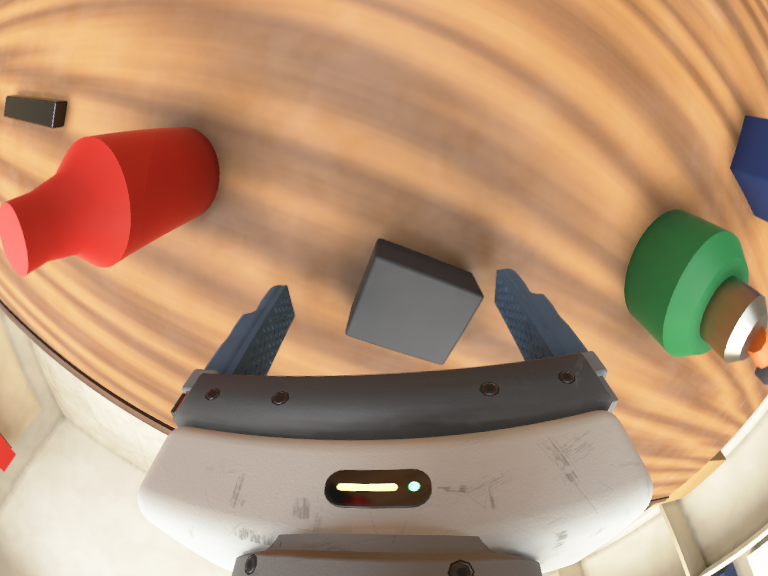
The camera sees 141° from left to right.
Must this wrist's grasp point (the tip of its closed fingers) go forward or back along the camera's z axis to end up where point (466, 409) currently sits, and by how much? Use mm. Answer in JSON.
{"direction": "back", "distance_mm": 101}

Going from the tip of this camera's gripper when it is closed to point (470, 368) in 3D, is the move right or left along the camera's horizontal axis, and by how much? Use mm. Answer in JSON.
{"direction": "right", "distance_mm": 18}

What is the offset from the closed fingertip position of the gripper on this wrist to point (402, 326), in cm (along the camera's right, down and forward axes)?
(0.5, 1.7, -0.1)

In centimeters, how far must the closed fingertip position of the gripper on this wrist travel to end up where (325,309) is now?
5.3

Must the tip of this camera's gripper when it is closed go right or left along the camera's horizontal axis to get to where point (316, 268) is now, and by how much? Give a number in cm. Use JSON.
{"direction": "left", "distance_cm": 4.4}

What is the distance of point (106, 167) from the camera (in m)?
0.079

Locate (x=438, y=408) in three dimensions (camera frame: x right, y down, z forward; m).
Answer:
(0.012, 0.026, 0.065)

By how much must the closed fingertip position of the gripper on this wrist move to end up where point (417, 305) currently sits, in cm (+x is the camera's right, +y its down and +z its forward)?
(1.3, 0.6, -0.7)

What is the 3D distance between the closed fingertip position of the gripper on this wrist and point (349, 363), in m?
0.077

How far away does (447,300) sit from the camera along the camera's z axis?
155 mm

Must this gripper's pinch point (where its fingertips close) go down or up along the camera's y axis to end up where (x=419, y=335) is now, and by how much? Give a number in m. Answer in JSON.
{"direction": "down", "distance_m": 0.023}

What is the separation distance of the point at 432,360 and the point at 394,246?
0.067m

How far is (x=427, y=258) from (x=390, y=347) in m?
0.053

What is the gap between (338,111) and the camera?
0.142m

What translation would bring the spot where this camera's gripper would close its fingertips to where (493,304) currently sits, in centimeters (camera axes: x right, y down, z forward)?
(6.5, 0.8, 2.6)

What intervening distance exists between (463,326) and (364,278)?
0.058 metres

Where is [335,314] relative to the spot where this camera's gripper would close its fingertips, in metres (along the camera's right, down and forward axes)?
(-0.035, 0.014, 0.033)

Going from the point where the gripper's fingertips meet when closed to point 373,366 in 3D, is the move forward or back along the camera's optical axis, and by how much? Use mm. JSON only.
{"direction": "forward", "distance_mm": 51}

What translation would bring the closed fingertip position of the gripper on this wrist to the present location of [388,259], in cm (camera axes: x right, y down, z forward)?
(-0.2, -1.6, -1.6)

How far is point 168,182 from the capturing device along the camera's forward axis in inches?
4.41
